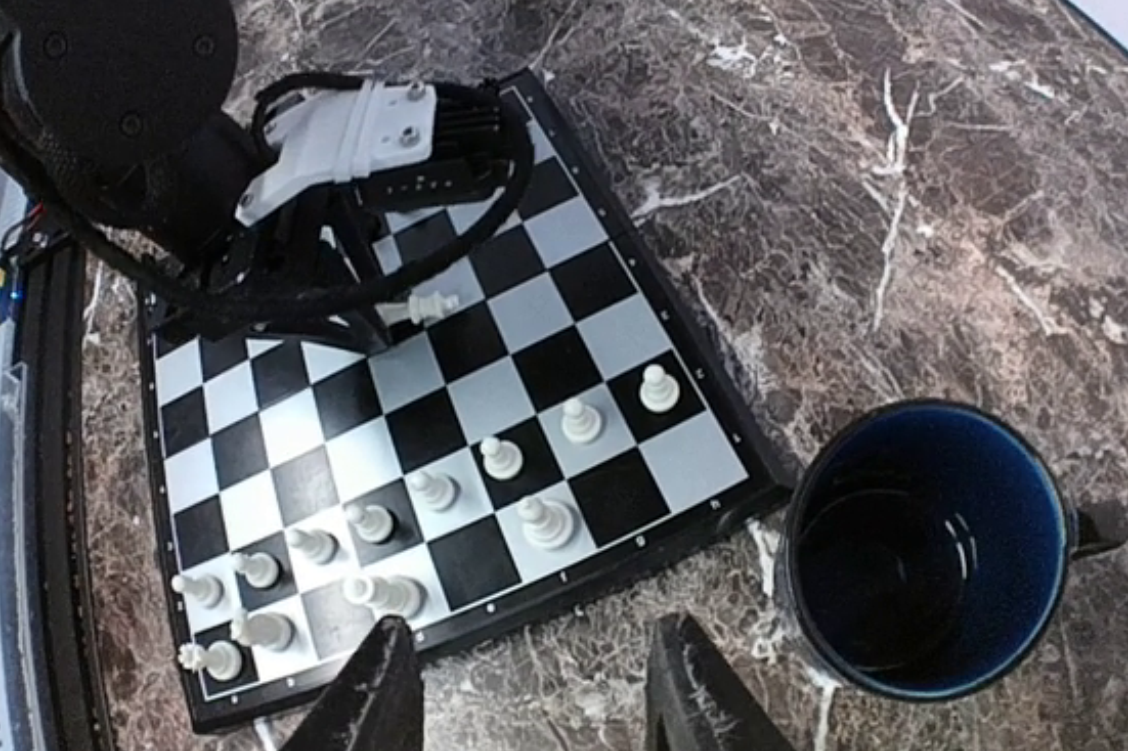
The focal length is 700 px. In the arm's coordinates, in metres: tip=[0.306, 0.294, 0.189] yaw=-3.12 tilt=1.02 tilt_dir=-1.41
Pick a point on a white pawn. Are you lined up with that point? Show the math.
White pawn: pixel (658, 383)
Going straight down, the gripper lands at: (639, 669)
Gap right in the image ≈ 0.015 m
Gap up in the image ≈ 0.110 m
Image right, in the arm's axes = (cos(yaw), sin(yaw)) = (cos(-3.12), sin(-3.12)) = (-1.000, -0.022)
Image up, in the arm's axes = (-sin(yaw), cos(yaw)) = (0.022, -1.000)
Move = gap right * image right + gap up * image up = 0.015 * (-1.000, -0.022) + 0.110 * (0.022, -1.000) = (-0.013, -0.110) m
New position = tip + move = (0.306, 0.294) + (-0.013, -0.110) = (0.293, 0.184) m
Distance to move = sqrt((-0.013)^2 + (-0.110)^2) = 0.111 m
Lined up (within 0.02 m)? 0.111 >= 0.02, so no
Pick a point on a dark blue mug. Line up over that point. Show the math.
Dark blue mug: pixel (934, 537)
Going straight down, the gripper lands at: (639, 669)
Gap right in the image ≈ 0.119 m
Gap up in the image ≈ 0.035 m
Image right, in the arm's axes = (cos(yaw), sin(yaw)) = (cos(-3.12), sin(-3.12)) = (-1.000, -0.022)
Image up, in the arm's axes = (-sin(yaw), cos(yaw)) = (0.022, -1.000)
Move = gap right * image right + gap up * image up = 0.119 * (-1.000, -0.022) + 0.035 * (0.022, -1.000) = (-0.118, -0.038) m
New position = tip + move = (0.306, 0.294) + (-0.118, -0.038) = (0.188, 0.256) m
Distance to move = sqrt((-0.118)^2 + (-0.038)^2) = 0.124 m
Lined up to begin with (within 0.02 m)? 0.124 >= 0.02, so no
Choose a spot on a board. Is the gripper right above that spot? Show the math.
Board: pixel (271, 434)
Going straight down, the gripper lands at: (639, 669)
Gap right in the image ≈ -0.168 m
Gap up in the image ≈ 0.105 m
Image right, in the arm's axes = (cos(yaw), sin(yaw)) = (cos(-3.12), sin(-3.12)) = (-1.000, -0.022)
Image up, in the arm's axes = (-sin(yaw), cos(yaw)) = (0.022, -1.000)
Move = gap right * image right + gap up * image up = -0.168 * (-1.000, -0.022) + 0.105 * (0.022, -1.000) = (0.170, -0.101) m
New position = tip + move = (0.306, 0.294) + (0.170, -0.101) = (0.476, 0.193) m
Distance to move = sqrt(0.170^2 + (-0.101)^2) = 0.198 m
Lined up (within 0.02 m)? 0.198 >= 0.02, so no
